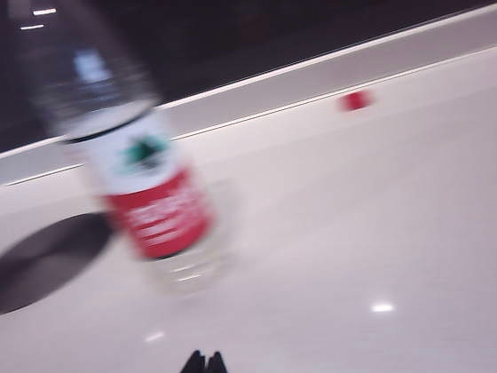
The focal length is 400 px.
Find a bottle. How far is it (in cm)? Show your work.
Location: (96, 98)
Edges: (78, 161), (154, 108)
Size in pixels = sqrt((154 - 78)^2 + (161 - 108)^2) = 93 px
Physical size ≈ 5.7 cm
Depth = focal length * physical size / size in pixels = 400 * 5.7 / 93 = 24.5 cm
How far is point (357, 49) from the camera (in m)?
0.581
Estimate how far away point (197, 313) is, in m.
0.272
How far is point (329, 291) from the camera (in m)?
0.251
